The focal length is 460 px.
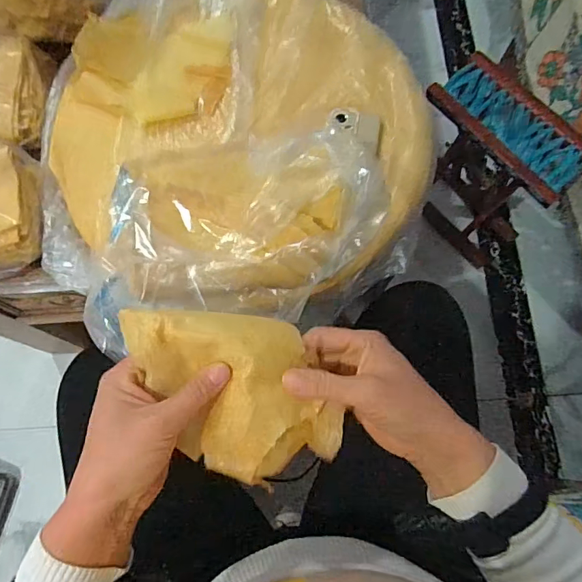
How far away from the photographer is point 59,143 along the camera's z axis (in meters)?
0.646

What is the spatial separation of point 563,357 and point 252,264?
3.023 ft

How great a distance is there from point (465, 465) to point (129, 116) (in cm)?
61.4

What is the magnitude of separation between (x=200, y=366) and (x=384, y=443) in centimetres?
17.4

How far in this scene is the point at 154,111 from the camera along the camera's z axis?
667mm

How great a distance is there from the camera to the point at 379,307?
69.0 cm

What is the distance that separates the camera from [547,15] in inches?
42.84

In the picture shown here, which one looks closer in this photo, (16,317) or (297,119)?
(297,119)

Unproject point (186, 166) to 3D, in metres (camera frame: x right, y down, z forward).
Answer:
(-0.128, -0.151, 0.565)

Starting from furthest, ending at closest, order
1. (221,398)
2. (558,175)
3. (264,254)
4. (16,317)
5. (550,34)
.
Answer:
(550,34) → (558,175) → (16,317) → (264,254) → (221,398)

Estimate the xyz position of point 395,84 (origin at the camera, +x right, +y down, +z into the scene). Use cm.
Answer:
(15.1, -29.7, 67.3)

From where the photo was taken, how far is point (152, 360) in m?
0.353

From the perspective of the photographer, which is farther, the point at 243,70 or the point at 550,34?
the point at 550,34

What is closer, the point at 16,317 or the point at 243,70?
the point at 243,70

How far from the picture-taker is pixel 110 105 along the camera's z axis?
663mm

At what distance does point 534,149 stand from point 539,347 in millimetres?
486

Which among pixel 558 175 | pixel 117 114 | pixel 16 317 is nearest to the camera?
pixel 117 114

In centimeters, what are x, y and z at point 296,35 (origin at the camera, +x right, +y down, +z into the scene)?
(0.8, -38.6, 71.1)

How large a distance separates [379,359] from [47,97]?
625 mm

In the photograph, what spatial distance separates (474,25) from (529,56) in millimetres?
367

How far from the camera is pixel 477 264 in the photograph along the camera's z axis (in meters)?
1.172

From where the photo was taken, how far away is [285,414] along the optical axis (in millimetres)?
361

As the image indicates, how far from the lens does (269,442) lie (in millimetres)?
355
